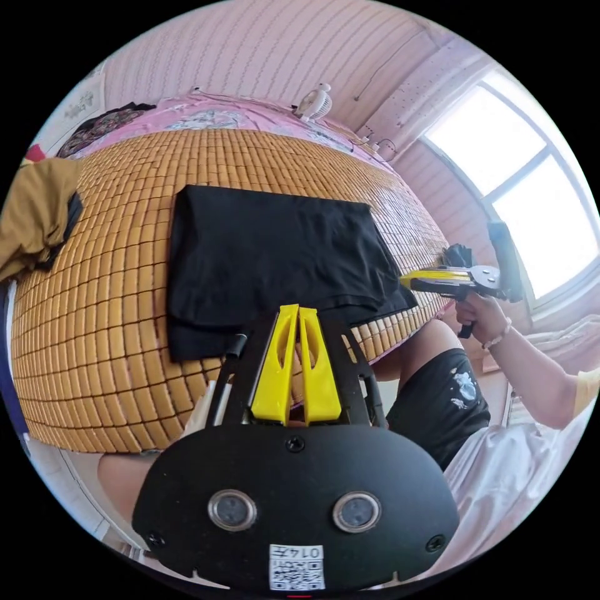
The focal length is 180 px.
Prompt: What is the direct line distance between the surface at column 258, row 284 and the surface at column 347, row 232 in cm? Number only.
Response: 24

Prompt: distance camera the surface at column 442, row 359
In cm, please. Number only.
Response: 31

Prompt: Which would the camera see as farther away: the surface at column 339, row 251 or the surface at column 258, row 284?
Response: surface at column 339, row 251

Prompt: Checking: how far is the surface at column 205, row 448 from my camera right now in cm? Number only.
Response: 4

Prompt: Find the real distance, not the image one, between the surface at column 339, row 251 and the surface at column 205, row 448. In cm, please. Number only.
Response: 34

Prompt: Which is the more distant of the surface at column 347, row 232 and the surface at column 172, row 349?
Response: surface at column 347, row 232

